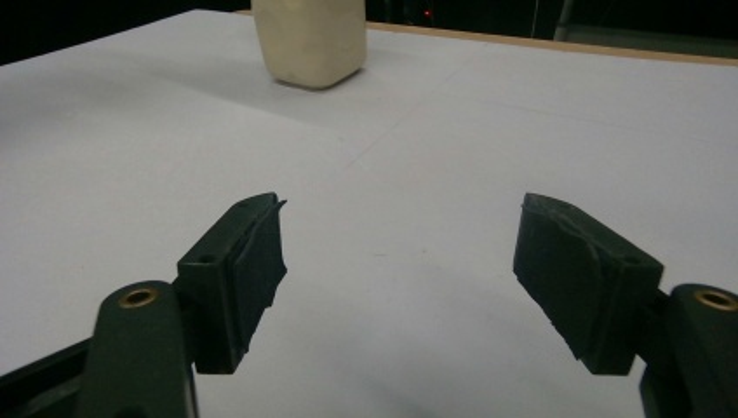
Looking at this photo, what's the depth of the cup seen at column 310, row 40, in cm? Don't use digits.
thirty-one centimetres
How far from the camera would you say pixel column 474, row 385 is, in cm? Don't use digits.
thirteen centimetres
Do you think pixel column 244, row 82 or pixel column 369, row 241 is closer to the camera?
pixel column 369, row 241
How distant is pixel column 550, row 126 from pixel column 399, row 176, in cm? Don't use digits.
twelve centimetres
